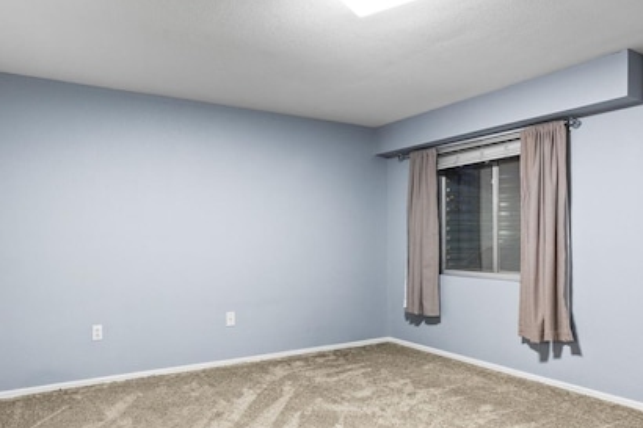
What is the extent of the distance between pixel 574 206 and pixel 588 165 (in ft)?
1.04

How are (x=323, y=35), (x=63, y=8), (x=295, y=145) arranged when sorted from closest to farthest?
(x=63, y=8) < (x=323, y=35) < (x=295, y=145)

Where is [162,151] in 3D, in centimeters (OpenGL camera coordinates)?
(-140, 55, -402)

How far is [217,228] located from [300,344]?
1496mm

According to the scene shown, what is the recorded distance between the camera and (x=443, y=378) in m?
4.11

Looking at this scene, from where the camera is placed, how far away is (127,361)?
3.70m

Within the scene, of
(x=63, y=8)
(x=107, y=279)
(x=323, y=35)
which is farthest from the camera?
(x=107, y=279)

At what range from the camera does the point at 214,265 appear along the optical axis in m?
4.27

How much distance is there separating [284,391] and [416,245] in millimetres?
2299

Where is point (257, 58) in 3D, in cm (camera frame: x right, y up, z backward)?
(-46, 107, -334)

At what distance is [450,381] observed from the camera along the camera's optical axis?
4023mm

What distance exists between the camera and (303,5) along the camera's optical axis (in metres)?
2.63

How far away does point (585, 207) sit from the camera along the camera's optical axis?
395cm

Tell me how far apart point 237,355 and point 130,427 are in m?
1.66

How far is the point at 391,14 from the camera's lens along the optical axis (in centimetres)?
280

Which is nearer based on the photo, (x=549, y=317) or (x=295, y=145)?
(x=549, y=317)

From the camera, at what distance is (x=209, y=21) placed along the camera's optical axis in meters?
2.72

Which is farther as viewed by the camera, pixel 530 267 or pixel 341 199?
pixel 341 199

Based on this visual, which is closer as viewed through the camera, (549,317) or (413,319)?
(549,317)

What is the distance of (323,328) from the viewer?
500 centimetres

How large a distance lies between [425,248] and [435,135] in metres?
1.14

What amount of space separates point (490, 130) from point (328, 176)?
5.20ft

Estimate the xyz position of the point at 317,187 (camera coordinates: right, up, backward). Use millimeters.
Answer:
(-67, 273, -5079)
